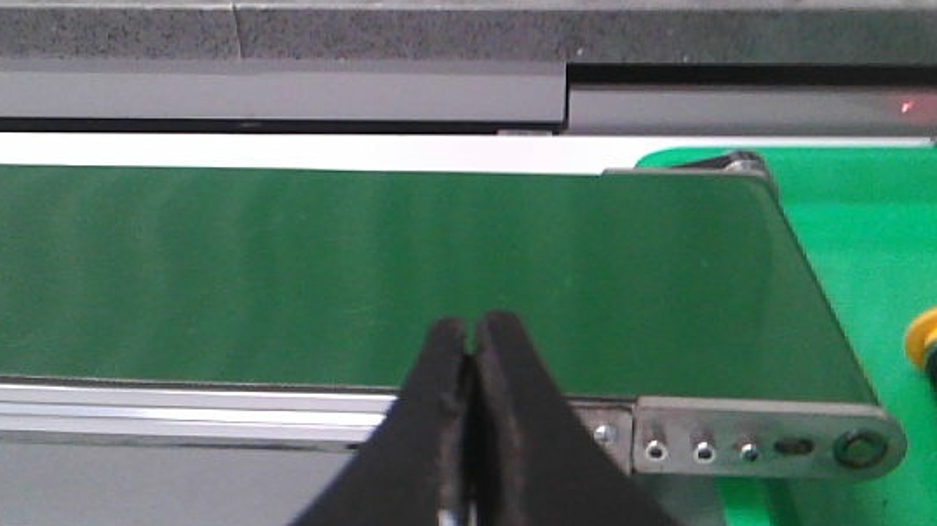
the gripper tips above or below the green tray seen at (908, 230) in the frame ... Below.
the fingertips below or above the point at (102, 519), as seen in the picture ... Above.
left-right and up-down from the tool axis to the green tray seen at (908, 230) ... 239 mm right and 142 mm down.
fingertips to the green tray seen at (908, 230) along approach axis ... 342 mm.
